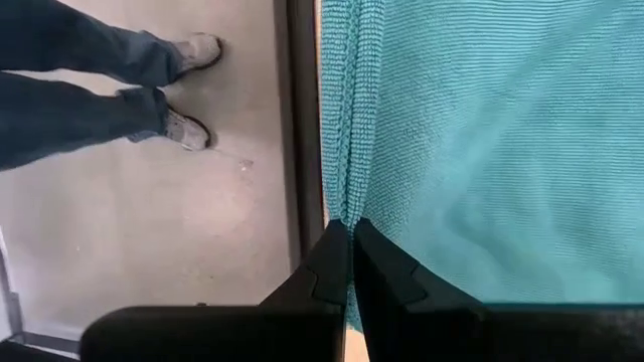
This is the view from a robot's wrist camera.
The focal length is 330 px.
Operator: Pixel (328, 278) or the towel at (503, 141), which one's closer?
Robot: Pixel (328, 278).
